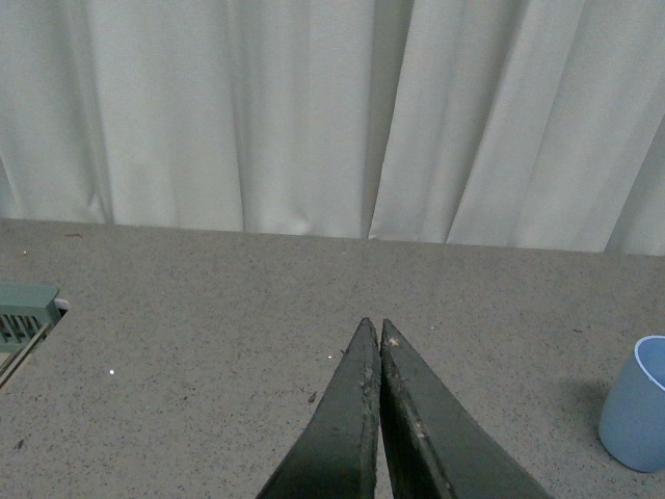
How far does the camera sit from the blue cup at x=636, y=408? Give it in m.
0.336

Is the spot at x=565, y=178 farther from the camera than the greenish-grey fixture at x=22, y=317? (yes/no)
Yes

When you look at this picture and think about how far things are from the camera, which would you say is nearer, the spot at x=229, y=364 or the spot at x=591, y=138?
spot at x=229, y=364

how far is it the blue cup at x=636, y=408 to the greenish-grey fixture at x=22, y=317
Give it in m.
0.619

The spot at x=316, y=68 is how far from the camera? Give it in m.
0.525

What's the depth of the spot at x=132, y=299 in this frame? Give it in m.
0.511

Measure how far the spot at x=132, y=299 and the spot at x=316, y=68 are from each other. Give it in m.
0.371

